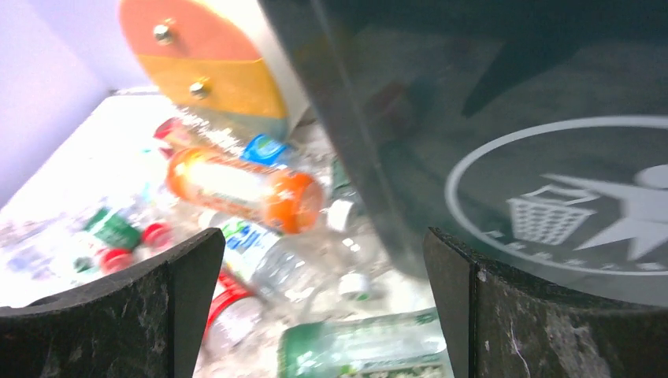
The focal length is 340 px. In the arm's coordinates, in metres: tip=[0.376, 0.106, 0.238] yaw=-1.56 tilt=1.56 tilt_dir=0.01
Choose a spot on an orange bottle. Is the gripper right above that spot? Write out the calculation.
Orange bottle: at (272, 196)
Spot straight below the gripper: (380, 339)
Gap right in the image ≈ -0.086 m
Gap up in the image ≈ 0.126 m
Image right, in the arm's axes = (cos(yaw), sin(yaw)) = (cos(-1.56), sin(-1.56)) = (0.011, -1.000)
Image up, in the arm's axes = (-sin(yaw), cos(yaw)) = (1.000, 0.011)
Move = gap right · image right + gap up · image up = -0.086 · (0.011, -1.000) + 0.126 · (1.000, 0.011) = (0.125, 0.087) m
Goal = tip + move = (0.376, 0.106) + (0.125, 0.087) = (0.501, 0.193) m
Length of the move = √(0.125² + 0.087²) = 0.152 m
Lined up (within 0.02 m)? 0.152 ≥ 0.02, so no
